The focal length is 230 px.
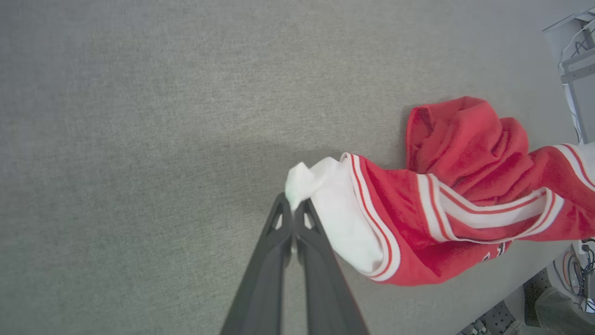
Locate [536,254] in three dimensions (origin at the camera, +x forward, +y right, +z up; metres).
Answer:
(0.341, 0.376, -0.151)

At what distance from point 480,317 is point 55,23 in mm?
545

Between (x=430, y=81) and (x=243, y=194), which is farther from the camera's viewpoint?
(x=430, y=81)

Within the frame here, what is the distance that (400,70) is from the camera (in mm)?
272

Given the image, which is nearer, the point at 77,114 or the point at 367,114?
the point at 77,114

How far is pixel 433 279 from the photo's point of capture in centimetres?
17.8

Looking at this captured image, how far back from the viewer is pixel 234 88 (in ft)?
0.661

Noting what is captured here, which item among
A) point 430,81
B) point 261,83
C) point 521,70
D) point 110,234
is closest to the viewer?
point 110,234

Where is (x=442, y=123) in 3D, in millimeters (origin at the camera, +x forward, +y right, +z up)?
(241, 153, 37)

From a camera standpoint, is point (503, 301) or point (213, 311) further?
point (503, 301)

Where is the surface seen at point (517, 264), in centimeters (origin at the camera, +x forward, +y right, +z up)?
(32.1, 32.4, -15.5)

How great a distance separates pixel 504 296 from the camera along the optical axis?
0.997 feet

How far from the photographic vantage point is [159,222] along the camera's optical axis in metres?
0.167

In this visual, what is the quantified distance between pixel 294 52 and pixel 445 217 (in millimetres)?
204

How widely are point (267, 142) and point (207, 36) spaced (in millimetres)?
109

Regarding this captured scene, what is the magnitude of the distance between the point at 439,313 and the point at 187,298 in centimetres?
27.5

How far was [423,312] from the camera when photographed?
25.2cm

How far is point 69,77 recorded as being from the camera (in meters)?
0.165

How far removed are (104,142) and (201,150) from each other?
0.223 feet

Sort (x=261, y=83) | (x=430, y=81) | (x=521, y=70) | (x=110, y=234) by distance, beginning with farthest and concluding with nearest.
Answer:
(x=521, y=70) → (x=430, y=81) → (x=261, y=83) → (x=110, y=234)

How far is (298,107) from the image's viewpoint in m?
0.217

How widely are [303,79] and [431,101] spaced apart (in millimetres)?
169

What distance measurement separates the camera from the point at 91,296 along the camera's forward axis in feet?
0.491
